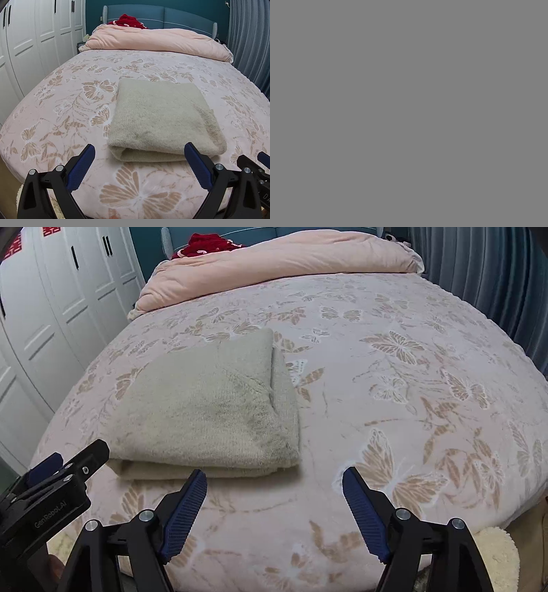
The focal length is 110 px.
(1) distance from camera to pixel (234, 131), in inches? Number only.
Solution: 10.3
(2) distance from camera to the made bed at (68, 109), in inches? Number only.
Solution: 12.4
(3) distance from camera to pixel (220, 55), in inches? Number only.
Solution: 39.6
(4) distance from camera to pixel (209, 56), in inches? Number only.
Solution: 39.1
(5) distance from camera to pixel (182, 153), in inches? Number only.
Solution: 7.1
